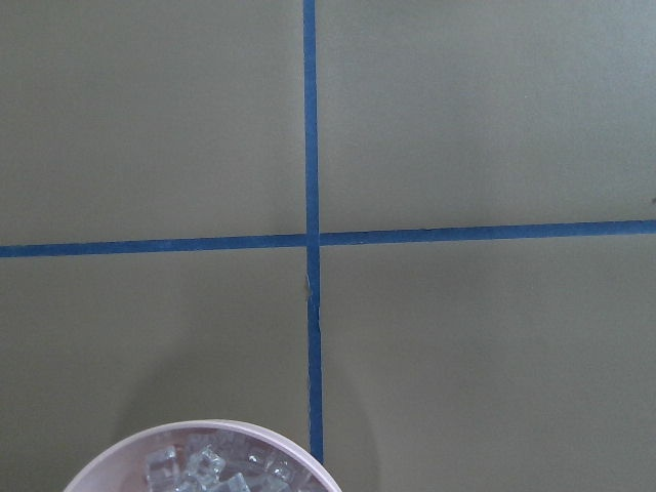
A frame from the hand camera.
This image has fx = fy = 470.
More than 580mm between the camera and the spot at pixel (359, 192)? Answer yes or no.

no

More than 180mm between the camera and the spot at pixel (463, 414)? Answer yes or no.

yes

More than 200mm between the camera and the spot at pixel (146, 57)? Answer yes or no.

yes

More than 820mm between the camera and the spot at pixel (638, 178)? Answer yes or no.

no

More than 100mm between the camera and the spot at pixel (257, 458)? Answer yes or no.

yes

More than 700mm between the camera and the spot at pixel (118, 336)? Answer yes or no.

no

